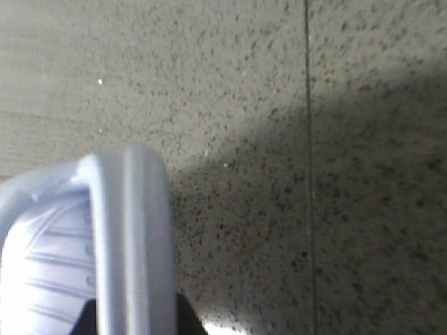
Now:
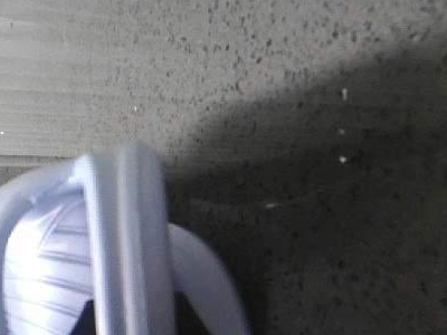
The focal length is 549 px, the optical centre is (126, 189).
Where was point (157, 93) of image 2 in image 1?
[116, 119]
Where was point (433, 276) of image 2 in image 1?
[262, 225]
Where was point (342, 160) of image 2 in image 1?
[225, 164]
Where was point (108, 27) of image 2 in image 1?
[81, 67]
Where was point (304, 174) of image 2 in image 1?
[205, 173]
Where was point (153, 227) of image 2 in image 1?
moved
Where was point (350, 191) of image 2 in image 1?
[228, 182]
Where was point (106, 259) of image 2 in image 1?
moved
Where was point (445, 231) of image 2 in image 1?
[268, 200]
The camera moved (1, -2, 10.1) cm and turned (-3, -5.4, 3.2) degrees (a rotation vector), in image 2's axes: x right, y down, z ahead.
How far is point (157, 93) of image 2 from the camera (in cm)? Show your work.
In image 1: (116, 119)
Lens distortion: small
Corrected for the turn = (116, 119) rotated by (3, 5.4, -3.2) degrees = (163, 89)
Shift in x = 163 - 157 = 6 px, too small to triangulate
Estimated depth ≈ 26.9 cm
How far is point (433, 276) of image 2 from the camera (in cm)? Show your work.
In image 1: (262, 225)
Lens distortion: small
Corrected for the turn = (262, 225) rotated by (3, 5.4, -3.2) degrees = (319, 187)
Shift in x = 319 - 433 = -114 px
Pixels from centre = 319 - 126 = 193 px
Depth = (focal length * move right - pixels from centre * move ahead) / shift = (549 * 1 - 193 * 10.1) / (-114) = (549 - 1949.3) / (-114) = -1400.3 / (-114) = 12.3 cm
